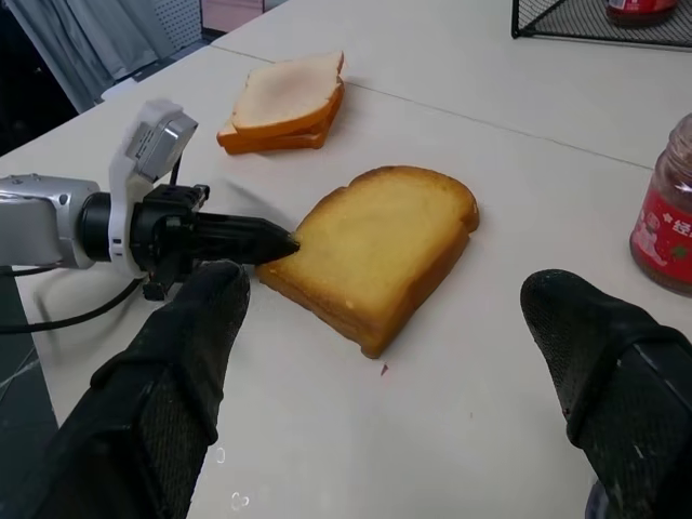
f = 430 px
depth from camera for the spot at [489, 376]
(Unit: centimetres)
Roughly 21.7 cm.

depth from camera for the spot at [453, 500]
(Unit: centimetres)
Roughly 18.6 cm.

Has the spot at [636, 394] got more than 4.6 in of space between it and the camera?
Nope.

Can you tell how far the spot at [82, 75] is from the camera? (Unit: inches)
Roughly 51.2 in.

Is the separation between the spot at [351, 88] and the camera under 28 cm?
Nope.

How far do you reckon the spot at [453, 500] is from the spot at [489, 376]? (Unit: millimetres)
Roughly 62 mm.

